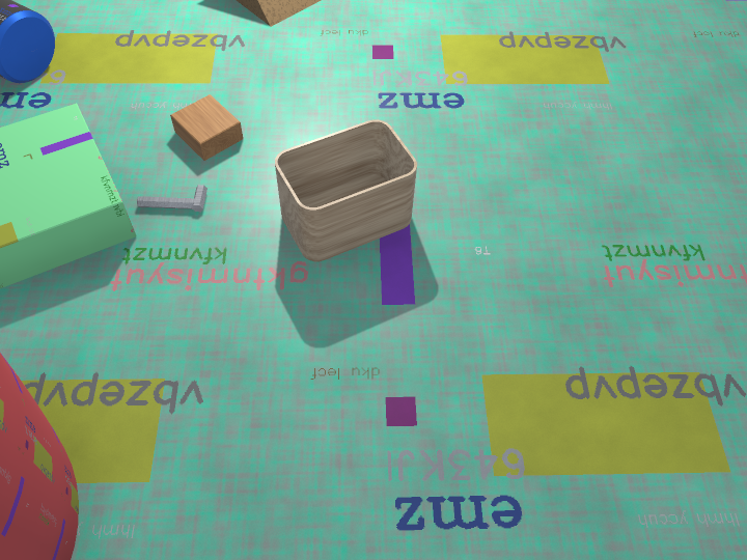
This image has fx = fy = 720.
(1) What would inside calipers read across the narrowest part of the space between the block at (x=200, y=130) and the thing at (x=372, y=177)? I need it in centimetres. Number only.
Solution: 8.5
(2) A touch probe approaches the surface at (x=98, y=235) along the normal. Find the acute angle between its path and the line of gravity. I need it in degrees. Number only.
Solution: 90
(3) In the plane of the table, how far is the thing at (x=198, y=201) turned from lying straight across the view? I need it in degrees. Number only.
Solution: 2
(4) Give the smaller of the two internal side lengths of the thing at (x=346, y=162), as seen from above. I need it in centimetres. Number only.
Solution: 6.0
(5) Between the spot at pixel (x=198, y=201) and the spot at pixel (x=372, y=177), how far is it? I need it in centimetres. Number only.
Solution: 14.6
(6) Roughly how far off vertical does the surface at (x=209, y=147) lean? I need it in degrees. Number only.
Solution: 0
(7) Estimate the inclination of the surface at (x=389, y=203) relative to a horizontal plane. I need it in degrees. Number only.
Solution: 90
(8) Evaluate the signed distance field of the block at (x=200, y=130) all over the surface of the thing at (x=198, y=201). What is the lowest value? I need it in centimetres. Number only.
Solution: 3.4
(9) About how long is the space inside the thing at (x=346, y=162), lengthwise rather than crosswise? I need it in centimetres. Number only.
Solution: 9.2
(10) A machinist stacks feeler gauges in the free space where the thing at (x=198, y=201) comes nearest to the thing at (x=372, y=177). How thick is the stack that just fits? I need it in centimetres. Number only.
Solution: 6.3
